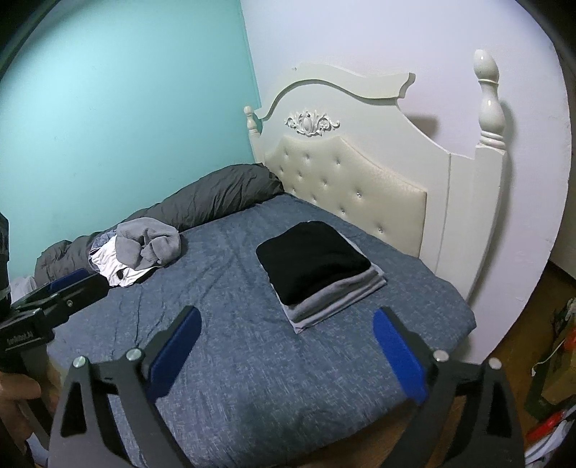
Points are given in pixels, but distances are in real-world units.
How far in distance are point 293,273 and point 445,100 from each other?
60.5 cm

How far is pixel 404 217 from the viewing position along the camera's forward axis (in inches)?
22.64

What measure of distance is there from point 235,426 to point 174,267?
72.3 centimetres

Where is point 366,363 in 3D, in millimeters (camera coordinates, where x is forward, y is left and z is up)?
(394, -163, -240)

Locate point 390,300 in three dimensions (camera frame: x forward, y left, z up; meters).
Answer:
(0.500, -0.255, -0.133)

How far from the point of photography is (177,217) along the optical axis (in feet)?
3.544

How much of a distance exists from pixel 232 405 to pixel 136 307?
1.857ft

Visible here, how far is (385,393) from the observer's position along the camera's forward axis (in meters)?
0.329

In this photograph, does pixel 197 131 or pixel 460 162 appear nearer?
pixel 460 162

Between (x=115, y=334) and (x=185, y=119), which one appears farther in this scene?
(x=185, y=119)

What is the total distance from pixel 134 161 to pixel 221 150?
611 mm

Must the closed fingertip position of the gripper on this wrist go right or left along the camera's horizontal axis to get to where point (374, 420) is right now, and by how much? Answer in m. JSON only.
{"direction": "right", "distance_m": 0.165}

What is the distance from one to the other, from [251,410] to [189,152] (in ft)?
4.769

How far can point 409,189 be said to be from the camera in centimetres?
52.1

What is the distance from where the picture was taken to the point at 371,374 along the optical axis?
37.1cm

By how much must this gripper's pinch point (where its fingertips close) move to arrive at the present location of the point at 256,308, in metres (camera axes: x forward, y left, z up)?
(0.482, 0.091, -0.138)

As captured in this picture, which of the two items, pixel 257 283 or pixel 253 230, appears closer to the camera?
pixel 257 283

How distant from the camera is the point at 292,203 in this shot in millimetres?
1099

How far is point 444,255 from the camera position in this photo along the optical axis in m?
0.498

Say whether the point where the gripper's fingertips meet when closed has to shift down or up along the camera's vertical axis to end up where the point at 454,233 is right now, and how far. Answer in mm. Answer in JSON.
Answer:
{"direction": "up", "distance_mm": 70}

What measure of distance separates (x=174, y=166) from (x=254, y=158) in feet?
1.872

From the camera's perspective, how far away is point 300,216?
3.229 feet

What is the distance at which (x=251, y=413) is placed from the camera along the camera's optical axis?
0.352 m

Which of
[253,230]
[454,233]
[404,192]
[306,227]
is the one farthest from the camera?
[253,230]

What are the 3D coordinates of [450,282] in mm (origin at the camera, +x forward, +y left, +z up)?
(499, -460, -99)

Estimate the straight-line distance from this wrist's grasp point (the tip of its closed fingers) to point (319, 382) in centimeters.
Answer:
35.7

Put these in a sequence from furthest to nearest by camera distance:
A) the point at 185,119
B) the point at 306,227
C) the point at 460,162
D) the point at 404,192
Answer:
the point at 185,119, the point at 306,227, the point at 404,192, the point at 460,162
